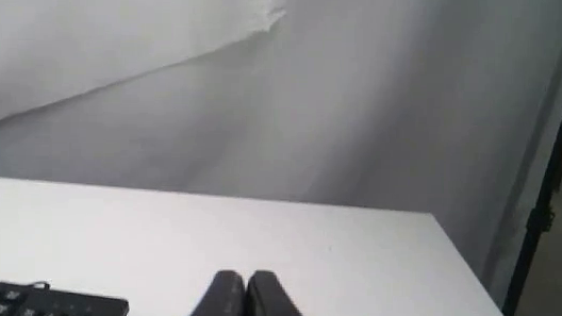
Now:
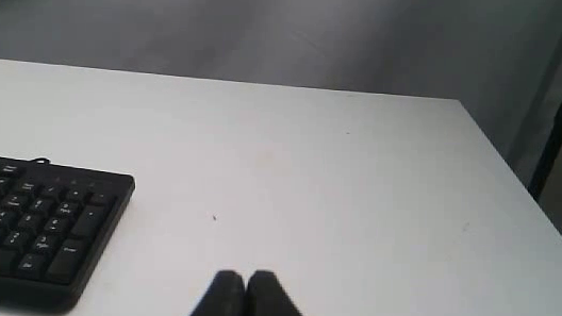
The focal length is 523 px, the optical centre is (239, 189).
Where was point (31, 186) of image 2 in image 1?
[32, 312]
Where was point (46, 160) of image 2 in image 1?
[46, 284]
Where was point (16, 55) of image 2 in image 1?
[20, 168]
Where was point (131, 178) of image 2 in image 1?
[125, 302]
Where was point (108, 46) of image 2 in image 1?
[107, 159]
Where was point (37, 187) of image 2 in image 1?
[38, 314]
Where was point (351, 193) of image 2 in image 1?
[333, 311]
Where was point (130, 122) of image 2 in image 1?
[126, 241]
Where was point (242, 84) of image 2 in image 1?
[231, 200]
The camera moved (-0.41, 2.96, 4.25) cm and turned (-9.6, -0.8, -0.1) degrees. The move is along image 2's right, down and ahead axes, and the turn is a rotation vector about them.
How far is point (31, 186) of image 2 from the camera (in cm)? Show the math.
In image 1: (32, 312)
Lens distortion: small
Without the rotation = (32, 312) rotated by (9.6, 0.8, 0.1) degrees = (45, 221)
Disparity in y = 221 - 186 = 35 px
Pixels from centre = 221 - 189 = 32 px
Depth = (focal length × move down - pixels from centre × move ahead) / disparity = (523 × 2.96 - 32 × 4.25) / 35 = (1548.08 - 136) / 35 = 1412.08 / 35 = 40.3 cm
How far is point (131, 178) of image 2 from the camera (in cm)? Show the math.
In image 1: (125, 302)
Lens distortion: small
Without the rotation = (125, 302) rotated by (9.6, 0.8, 0.1) degrees = (135, 212)
Disparity in y = 212 - 178 = 34 px
Pixels from centre = 212 - 189 = 23 px
Depth = (focal length × move down - pixels from centre × move ahead) / disparity = (523 × 2.96 - 23 × 4.25) / 34 = (1548.08 - 97.75) / 34 = 1450.33 / 34 = 42.7 cm
